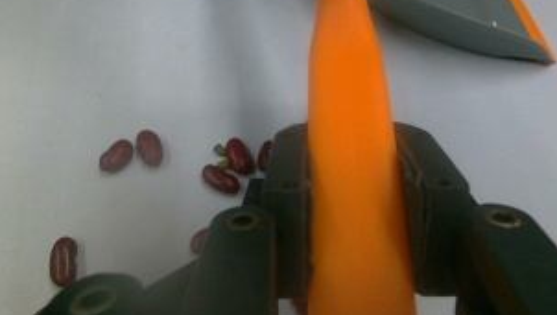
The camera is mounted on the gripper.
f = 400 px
[request] The spot at column 242, row 220 or the beans at column 150, row 148, farther from camera?
[reply] The beans at column 150, row 148
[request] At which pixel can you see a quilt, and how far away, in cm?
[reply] This image doesn't seem to have a quilt in it.
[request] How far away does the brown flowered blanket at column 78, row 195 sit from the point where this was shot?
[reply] I don't see the brown flowered blanket anywhere in the frame.
